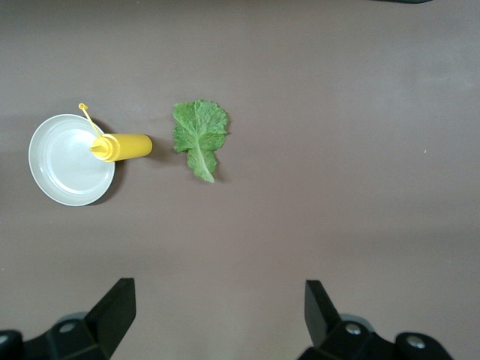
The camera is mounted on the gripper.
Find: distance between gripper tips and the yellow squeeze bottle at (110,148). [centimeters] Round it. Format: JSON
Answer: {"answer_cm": 39}
